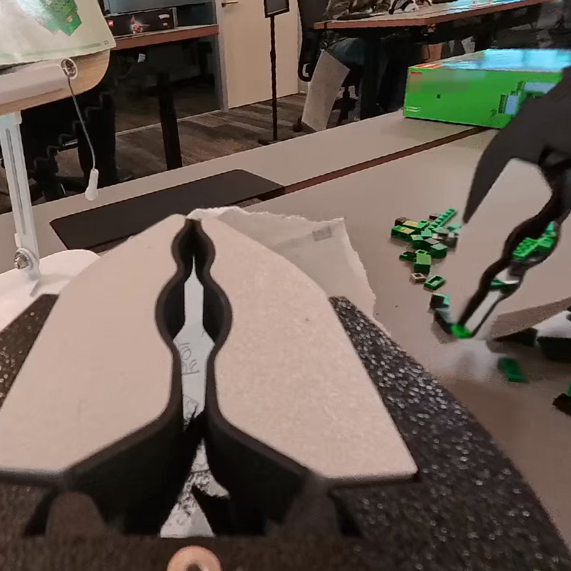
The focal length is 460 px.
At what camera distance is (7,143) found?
29.6cm

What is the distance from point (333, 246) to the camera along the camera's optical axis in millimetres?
169

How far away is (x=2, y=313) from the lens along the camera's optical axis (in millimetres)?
303

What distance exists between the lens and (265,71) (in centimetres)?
442.8

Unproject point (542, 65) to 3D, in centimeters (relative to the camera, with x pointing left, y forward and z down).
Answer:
(-32.5, 67.5, -29.1)

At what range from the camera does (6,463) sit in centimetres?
6.0

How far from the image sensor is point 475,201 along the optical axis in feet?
0.91

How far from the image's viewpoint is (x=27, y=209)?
32.1 centimetres

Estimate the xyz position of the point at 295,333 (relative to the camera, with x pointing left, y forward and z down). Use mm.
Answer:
(-1, 90, 9)

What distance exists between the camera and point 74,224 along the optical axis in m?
0.46

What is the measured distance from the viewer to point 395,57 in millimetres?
2871

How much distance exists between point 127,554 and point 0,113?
0.28 metres

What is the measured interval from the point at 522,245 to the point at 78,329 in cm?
38.6

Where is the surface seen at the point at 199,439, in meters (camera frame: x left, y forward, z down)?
(0.042, 0.217, 0.071)
